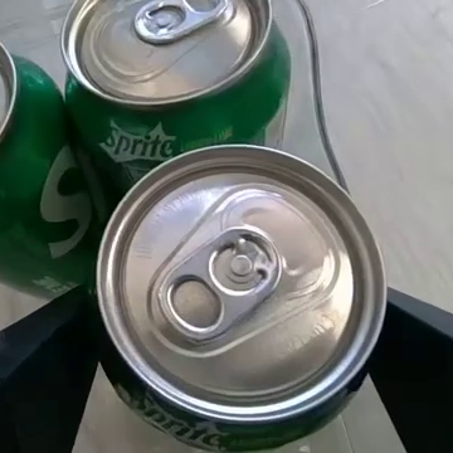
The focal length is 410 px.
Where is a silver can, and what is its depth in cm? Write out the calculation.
Location: (240, 274)
Opposite edges: (99, 305), (386, 289)
Apparent size = sqrt((386 - 99)^2 + (305 - 289)^2) = 287 px
True size ≈ 5.4 cm
Depth = focal length * true size / apparent size = 410 * 5.4 / 287 = 7.7 cm
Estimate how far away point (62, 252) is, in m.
0.128
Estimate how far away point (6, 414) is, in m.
0.060
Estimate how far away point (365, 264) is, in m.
0.079
